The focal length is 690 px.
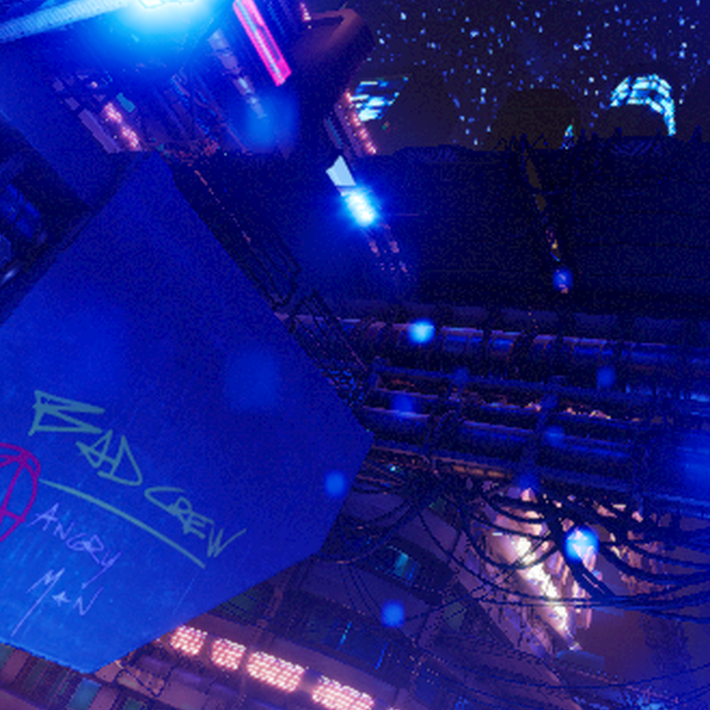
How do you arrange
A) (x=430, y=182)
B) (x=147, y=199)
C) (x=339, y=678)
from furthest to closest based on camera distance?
(x=339, y=678) → (x=430, y=182) → (x=147, y=199)

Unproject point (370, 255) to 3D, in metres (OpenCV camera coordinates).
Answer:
(0.58, -2.63, 19.48)

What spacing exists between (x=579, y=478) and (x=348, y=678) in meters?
12.6

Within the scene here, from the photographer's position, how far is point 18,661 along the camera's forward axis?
1104 inches

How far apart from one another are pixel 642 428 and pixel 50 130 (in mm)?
12242

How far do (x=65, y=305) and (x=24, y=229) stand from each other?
3.33ft

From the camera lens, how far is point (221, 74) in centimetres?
5502

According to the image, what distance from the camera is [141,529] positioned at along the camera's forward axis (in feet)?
35.0

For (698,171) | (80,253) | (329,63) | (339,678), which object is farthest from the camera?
(329,63)

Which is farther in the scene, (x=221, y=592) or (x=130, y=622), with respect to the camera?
(x=221, y=592)

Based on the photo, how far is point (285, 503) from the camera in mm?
13070

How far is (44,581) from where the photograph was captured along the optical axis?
9.55 metres

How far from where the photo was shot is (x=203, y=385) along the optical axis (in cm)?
1141

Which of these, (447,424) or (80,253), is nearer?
(80,253)

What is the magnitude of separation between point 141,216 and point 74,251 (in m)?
1.11

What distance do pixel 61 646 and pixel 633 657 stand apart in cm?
7481

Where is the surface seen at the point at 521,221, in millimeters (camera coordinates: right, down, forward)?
(3907, -3051, 15837)

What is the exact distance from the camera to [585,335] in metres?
17.1

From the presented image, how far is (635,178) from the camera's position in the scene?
13.4 metres

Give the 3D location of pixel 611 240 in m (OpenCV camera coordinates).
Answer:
(5.78, -2.55, 14.94)

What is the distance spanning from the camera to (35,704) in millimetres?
26007

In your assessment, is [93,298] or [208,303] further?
[208,303]

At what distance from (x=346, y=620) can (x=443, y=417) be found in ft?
35.2
